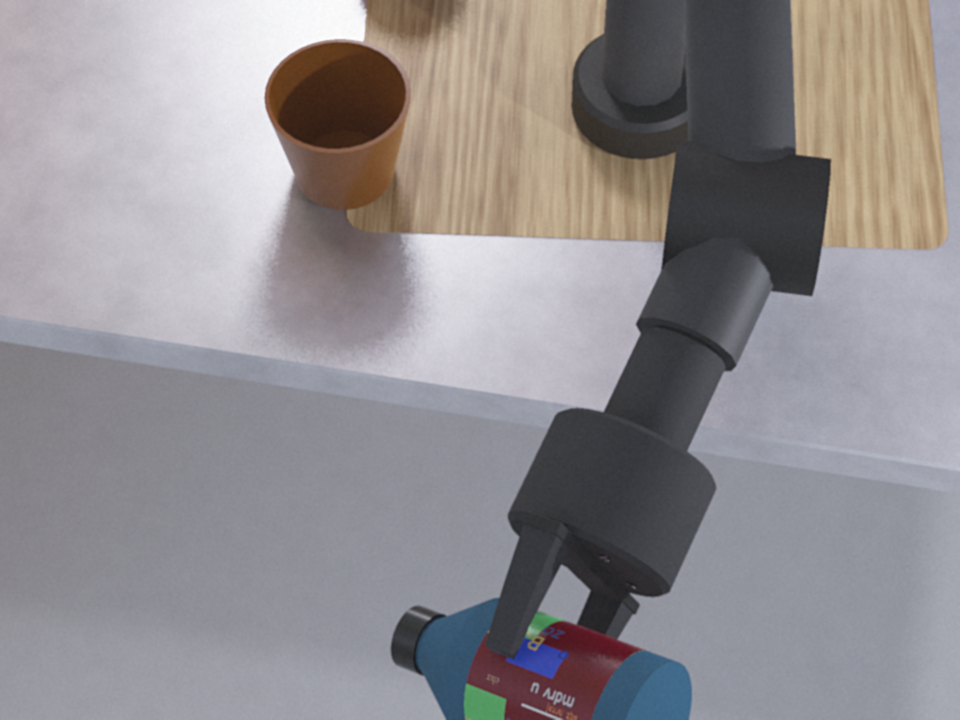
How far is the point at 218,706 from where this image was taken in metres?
2.01

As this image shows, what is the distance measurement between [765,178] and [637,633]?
1071 millimetres

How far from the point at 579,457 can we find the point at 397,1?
1.909 feet

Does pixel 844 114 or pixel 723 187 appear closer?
pixel 723 187

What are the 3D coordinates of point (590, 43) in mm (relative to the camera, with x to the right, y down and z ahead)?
(71, -203, 1421)

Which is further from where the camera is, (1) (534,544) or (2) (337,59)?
(2) (337,59)

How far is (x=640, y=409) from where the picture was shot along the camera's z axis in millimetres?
1008

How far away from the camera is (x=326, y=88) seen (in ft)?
4.57

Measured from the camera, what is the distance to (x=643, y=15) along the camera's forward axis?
4.329 ft

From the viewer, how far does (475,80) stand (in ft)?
4.75

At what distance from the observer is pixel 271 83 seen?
1351mm

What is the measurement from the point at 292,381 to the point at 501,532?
0.78 meters

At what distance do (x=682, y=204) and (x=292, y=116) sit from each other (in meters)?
0.42

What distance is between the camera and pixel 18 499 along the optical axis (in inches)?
83.70

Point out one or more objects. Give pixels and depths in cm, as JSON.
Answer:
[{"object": "cup", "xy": [339, 114], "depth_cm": 141.1}]

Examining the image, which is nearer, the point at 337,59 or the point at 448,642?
the point at 448,642

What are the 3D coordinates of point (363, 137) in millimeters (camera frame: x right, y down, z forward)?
(-75, -142, 1418)

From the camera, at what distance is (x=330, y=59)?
1377 mm
